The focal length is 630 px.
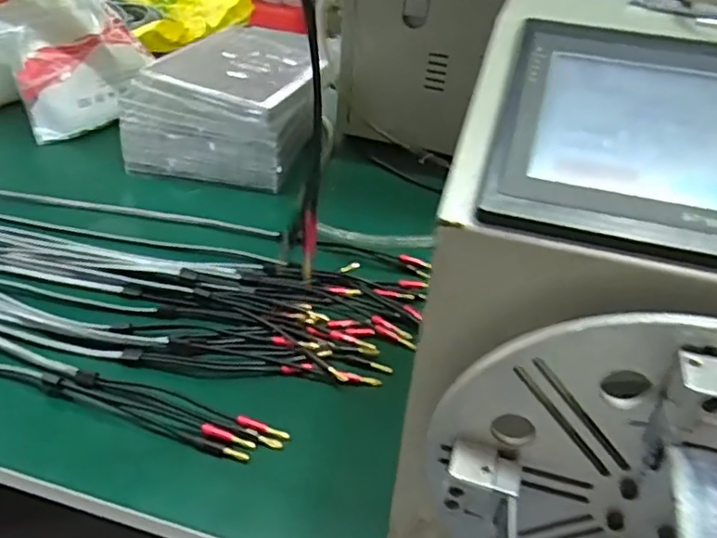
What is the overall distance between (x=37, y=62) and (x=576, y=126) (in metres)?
0.881

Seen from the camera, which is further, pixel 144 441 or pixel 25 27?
pixel 25 27

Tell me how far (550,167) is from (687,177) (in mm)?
64

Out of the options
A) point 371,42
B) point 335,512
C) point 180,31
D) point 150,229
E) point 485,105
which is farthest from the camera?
point 180,31

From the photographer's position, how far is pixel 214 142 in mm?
846

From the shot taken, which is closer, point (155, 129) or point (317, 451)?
point (317, 451)

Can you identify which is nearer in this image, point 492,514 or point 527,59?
point 492,514

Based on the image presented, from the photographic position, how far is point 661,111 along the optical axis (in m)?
0.309

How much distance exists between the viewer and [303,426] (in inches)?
20.65

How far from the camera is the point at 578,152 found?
298 millimetres

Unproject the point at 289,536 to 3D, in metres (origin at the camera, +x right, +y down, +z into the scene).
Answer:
(-0.049, 0.193, 0.454)

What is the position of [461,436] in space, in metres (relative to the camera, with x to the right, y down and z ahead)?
(0.051, 0.084, 0.315)

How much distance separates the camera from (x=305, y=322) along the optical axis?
0.622 meters

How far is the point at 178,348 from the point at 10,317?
0.171m

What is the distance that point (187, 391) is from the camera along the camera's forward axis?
1.768 ft

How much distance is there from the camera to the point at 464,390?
0.987ft

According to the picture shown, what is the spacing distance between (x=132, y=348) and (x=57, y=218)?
0.288 metres

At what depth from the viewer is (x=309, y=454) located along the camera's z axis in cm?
50.7

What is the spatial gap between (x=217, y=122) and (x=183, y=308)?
0.310 m

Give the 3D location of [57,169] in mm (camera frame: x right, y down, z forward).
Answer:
(-474, -157, 993)

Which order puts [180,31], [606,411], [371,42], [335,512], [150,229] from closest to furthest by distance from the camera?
[606,411], [335,512], [150,229], [371,42], [180,31]

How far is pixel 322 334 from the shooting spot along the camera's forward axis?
0.611 metres

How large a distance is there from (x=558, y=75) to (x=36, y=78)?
0.850 m
